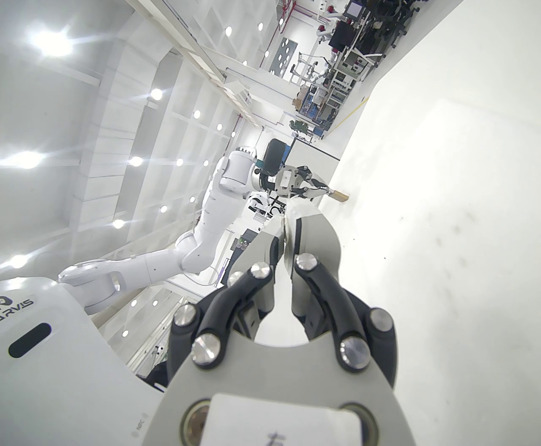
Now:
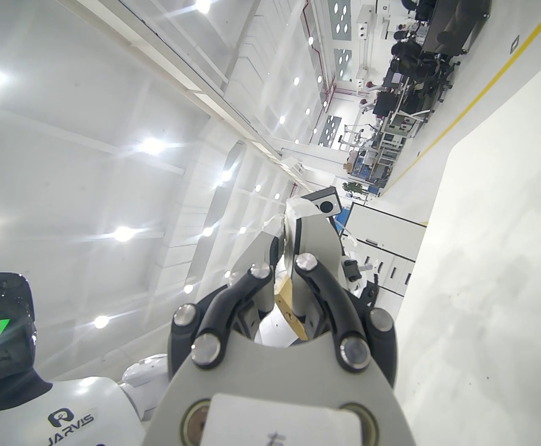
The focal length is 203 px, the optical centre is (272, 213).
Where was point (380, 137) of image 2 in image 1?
[332, 75]
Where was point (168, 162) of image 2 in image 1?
[78, 68]
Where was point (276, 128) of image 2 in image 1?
[220, 41]
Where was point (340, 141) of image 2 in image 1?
[293, 71]
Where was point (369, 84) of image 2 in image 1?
[330, 9]
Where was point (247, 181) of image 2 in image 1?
[183, 104]
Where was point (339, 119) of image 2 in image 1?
[294, 44]
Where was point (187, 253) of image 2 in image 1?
[112, 185]
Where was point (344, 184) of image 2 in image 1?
[291, 122]
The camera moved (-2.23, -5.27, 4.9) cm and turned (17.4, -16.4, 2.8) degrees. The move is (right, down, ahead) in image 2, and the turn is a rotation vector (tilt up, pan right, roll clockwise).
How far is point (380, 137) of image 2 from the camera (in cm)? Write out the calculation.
Match in image 1: (332, 75)
Lens distortion: small
With the camera's turn undone = (332, 75) rotated by (-17.4, 16.4, -2.8) degrees = (382, 137)
Shift in x = 382 - 380 = 2 px, too small to triangulate
Depth by eye ≈ 561.1 cm
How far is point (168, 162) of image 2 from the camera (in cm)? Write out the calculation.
Match in image 1: (78, 68)
Lens distortion: too large to triangulate
Depth by eye ≈ 302.3 cm
